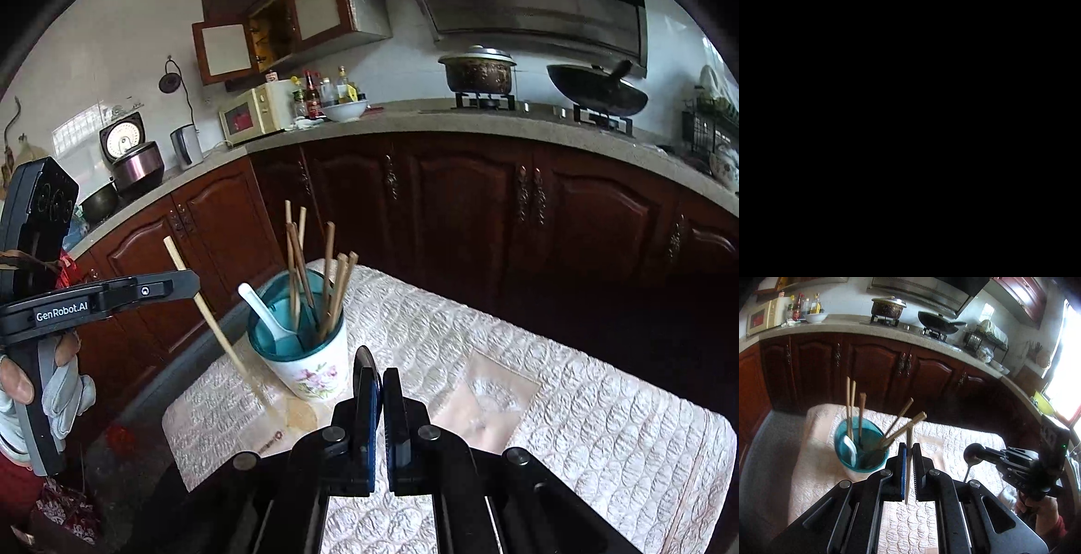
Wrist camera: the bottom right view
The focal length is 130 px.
Which one's nearer, point (x=885, y=451) or the metal spoon at (x=971, y=457)?
When point (x=885, y=451) and the metal spoon at (x=971, y=457) are compared by distance to the camera, the closer is the metal spoon at (x=971, y=457).
Ranking point (x=1015, y=389) and point (x=803, y=436) by distance from the camera, which comes out farther?
Seen from the camera, of point (x=1015, y=389) and point (x=803, y=436) the further one is point (x=1015, y=389).
Estimate the distance from the camera to point (x=926, y=321).
The distance from the camera to point (x=926, y=321) is 29.8 in.
What depth would a depth sensor at the camera report for point (x=956, y=394)?
The photo places point (x=956, y=394) at a depth of 38.1 in.
Depth of point (x=983, y=419) minus depth of point (x=954, y=372)?
The camera's distance to point (x=983, y=419) is greater than its distance to point (x=954, y=372) by 9.8 in.
how far away is point (x=803, y=436) from the metal spoon at (x=971, y=457)
The distance from the metal spoon at (x=971, y=457) to point (x=803, y=436) is 18.9 in.
Taking depth into account, what's the distance between point (x=885, y=451) and point (x=983, y=419)?
Taking depth into account, point (x=885, y=451) and point (x=983, y=419) are 43.5 in apart.
Please compute the straight-line distance between point (x=926, y=321) and point (x=1015, y=389).
The direct distance between point (x=926, y=321) and point (x=1015, y=389) works out to 32.6 in.
